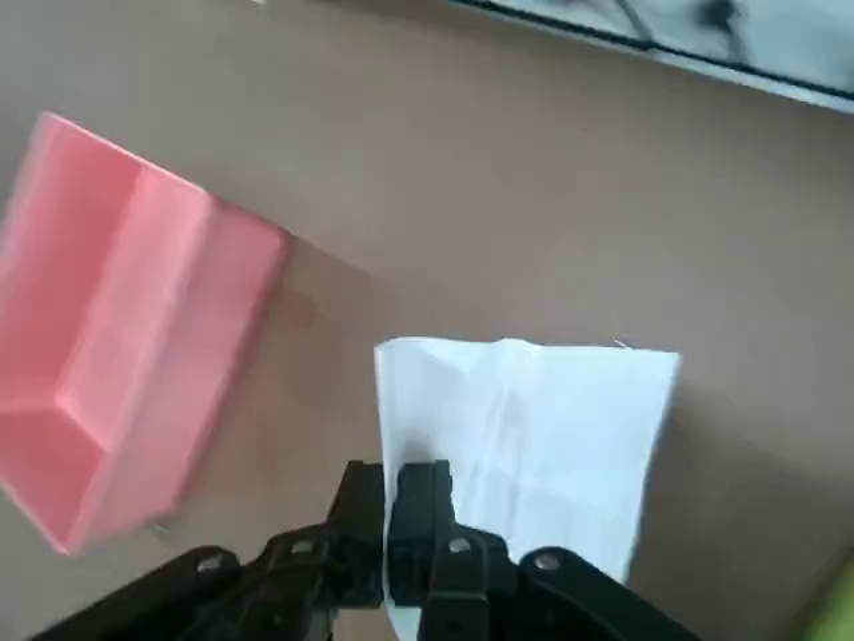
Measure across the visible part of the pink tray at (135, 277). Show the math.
Actual span ≈ 34.8 cm
Edges: (24, 509), (168, 173)
Span in pixels = √((168 - 24)² + (509 - 173)²) = 366 px
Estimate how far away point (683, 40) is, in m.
0.35
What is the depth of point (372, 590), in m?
0.12
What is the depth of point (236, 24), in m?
0.53
